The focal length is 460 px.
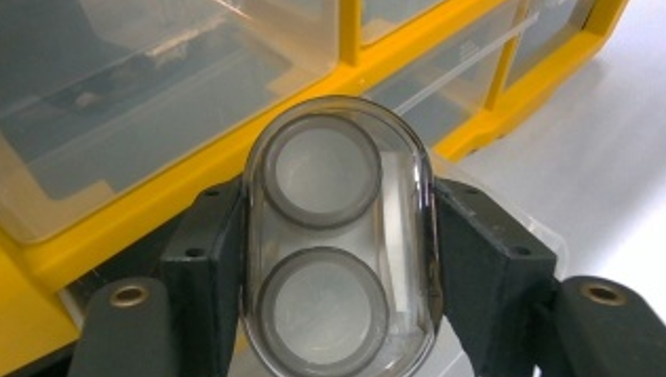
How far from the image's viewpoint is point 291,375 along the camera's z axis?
78mm

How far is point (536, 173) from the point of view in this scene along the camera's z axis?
28.9 centimetres

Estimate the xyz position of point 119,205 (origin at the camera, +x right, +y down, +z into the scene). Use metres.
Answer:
(-0.060, 0.005, 0.124)

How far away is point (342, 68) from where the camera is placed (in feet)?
0.539

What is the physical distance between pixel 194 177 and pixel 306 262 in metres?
0.066

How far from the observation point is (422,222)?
8.9cm

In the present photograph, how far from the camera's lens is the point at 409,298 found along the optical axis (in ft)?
0.273

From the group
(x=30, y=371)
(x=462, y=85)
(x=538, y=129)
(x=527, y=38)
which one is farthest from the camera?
(x=538, y=129)

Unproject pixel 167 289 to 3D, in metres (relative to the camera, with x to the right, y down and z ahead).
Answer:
(-0.025, 0.015, 0.066)

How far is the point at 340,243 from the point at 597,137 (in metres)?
0.285

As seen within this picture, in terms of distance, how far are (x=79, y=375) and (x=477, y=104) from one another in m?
0.268

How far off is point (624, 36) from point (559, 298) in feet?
1.289

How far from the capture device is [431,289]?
0.086 m

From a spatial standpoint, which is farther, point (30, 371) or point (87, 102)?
point (87, 102)

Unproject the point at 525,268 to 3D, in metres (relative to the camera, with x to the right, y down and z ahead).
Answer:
(0.028, 0.012, 0.069)

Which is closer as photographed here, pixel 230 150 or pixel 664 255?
pixel 230 150

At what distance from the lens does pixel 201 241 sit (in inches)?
2.83

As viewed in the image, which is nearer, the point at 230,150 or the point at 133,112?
the point at 133,112

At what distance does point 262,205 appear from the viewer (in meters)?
0.087

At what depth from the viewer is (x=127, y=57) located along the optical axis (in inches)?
4.19

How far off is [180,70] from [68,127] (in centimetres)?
3.2

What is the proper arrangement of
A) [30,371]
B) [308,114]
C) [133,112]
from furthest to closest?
[133,112] > [308,114] > [30,371]
